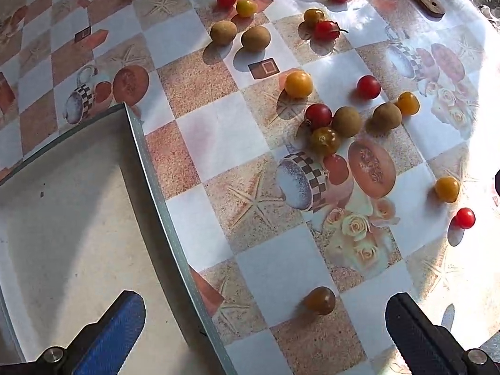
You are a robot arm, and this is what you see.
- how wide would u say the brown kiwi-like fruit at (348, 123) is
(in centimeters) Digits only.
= 2.4
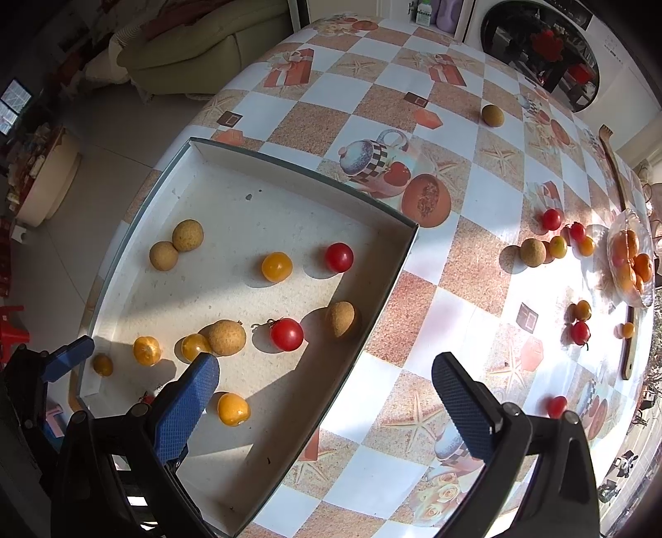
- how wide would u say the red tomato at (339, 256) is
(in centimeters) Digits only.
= 1.9
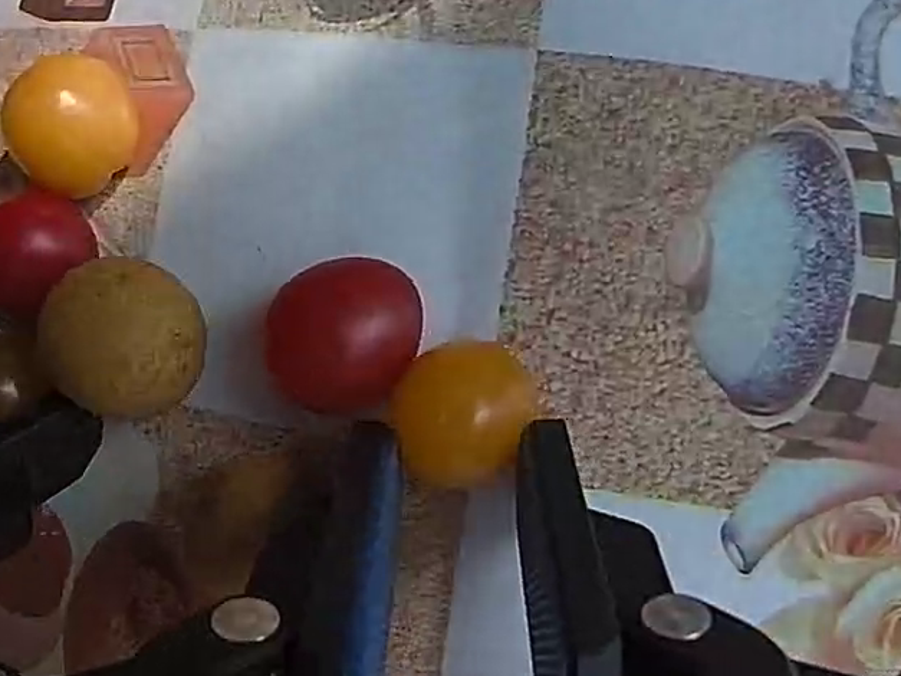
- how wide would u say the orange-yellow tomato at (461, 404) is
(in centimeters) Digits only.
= 2.0
